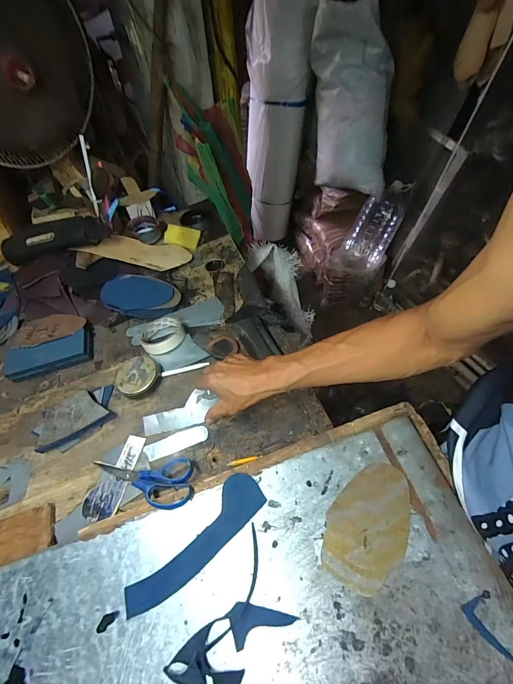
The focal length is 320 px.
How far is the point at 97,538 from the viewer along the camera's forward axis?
428 millimetres

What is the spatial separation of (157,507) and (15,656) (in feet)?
0.686

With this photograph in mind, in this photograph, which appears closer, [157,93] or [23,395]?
[23,395]

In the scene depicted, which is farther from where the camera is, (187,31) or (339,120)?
(339,120)

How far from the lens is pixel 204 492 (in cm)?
44.0

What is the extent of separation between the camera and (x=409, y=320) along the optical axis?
38.7 centimetres

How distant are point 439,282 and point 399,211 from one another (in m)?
0.389

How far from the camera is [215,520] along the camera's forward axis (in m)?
0.424

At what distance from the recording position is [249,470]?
0.451 metres

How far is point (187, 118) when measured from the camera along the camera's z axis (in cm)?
70.9

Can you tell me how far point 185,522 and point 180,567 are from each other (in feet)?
0.162

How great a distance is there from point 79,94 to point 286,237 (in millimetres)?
1342

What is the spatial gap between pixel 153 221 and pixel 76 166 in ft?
0.904

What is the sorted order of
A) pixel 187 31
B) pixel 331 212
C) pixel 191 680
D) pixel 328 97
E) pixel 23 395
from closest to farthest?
1. pixel 191 680
2. pixel 23 395
3. pixel 187 31
4. pixel 328 97
5. pixel 331 212

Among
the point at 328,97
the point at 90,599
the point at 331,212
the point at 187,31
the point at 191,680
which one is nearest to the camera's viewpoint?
the point at 191,680

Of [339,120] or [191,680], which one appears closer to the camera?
[191,680]

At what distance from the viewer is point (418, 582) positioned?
363 millimetres

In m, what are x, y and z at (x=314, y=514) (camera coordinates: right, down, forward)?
(0.074, 0.220, 0.412)

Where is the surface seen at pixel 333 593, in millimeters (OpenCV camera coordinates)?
(88, 288, 369)

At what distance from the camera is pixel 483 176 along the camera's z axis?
1.294m

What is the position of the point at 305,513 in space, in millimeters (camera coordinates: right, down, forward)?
(63, 220, 414)

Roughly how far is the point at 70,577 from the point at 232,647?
0.219 m

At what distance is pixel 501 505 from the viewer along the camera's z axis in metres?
0.317
